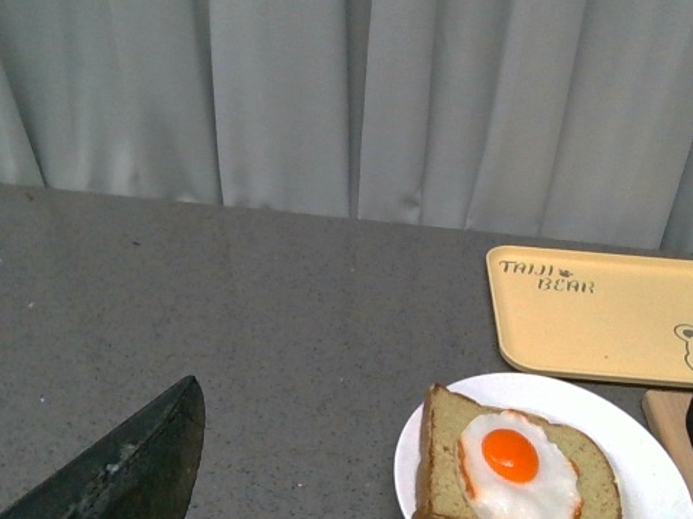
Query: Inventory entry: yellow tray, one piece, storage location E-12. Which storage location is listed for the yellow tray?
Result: The yellow tray's storage location is E-12.
Query: Tell me how far into the scene the bread slice seen at (x=585, y=516) sits, measured from the camera. In cm, please. Roughly is fine.
Result: 34 centimetres
Query: Tell me the distance from the viewpoint to the fried egg seen at (x=512, y=473). In cm, please. Roughly is fine.
Result: 35 centimetres
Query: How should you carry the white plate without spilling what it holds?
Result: Grip the rim and keep it level.
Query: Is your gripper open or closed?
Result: I can't tell, because only one dark part of it is in view.
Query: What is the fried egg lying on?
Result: A slice of bread.
Query: Quick check: how far is the bread slice seen at (x=585, y=516) from the fried egg seen at (x=512, y=473) (cm)? Roughly is fine.
Result: 5 centimetres
